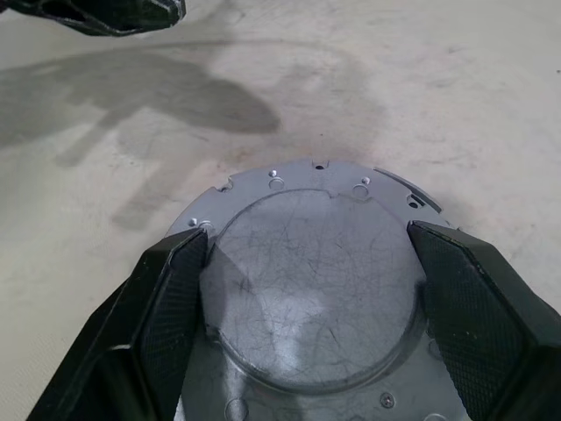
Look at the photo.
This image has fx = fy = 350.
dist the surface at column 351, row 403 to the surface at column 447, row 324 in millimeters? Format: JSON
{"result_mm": 29}
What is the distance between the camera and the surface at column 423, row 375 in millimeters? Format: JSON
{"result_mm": 83}
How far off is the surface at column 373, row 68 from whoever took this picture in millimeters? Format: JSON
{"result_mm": 198}
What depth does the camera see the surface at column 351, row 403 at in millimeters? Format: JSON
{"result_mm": 79}
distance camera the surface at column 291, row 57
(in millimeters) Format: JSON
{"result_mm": 208}
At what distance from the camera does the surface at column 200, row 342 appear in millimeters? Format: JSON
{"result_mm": 89}
